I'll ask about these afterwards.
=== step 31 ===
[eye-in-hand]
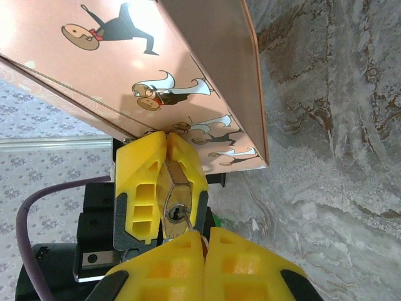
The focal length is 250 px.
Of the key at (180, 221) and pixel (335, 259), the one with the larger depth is pixel (335, 259).
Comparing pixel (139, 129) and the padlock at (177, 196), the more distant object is pixel (139, 129).
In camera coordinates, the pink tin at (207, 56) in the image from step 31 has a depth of 108 mm.
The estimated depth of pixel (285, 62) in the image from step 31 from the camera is 247 mm.
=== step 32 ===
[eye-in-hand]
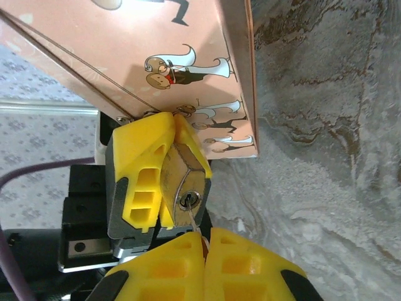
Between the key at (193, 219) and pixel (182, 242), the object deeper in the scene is the key at (193, 219).
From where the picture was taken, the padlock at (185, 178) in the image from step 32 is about 99 mm away.
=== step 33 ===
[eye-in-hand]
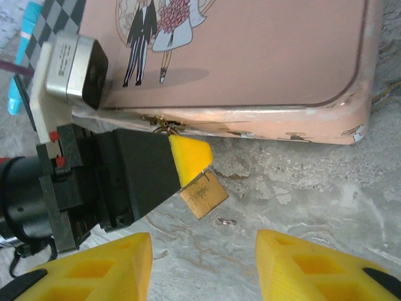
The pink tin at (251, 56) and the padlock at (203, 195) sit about 99 mm from each other.
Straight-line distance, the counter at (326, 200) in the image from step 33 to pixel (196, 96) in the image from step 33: 121 mm.
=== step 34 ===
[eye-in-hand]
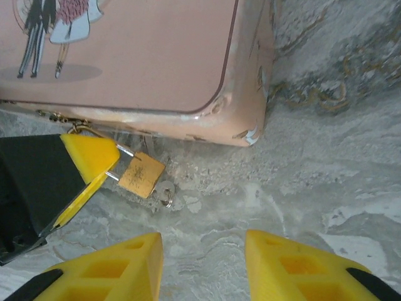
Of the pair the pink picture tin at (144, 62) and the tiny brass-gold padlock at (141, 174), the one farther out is the tiny brass-gold padlock.
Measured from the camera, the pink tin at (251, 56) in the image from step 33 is 125 mm away.
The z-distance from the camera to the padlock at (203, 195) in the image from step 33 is 178 mm.
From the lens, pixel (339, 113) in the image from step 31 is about 181 mm away.
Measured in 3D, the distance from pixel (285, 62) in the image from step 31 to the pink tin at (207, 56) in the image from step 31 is 168 mm.
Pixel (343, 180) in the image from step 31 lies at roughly 181 mm from the camera.
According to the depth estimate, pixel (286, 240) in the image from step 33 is 80 mm from the camera.
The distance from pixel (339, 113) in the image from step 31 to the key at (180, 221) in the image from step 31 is 145 mm.
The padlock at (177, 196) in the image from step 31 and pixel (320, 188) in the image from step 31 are 148 mm apart.
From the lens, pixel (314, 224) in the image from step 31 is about 217 mm away.
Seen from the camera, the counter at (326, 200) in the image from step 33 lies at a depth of 177 mm.
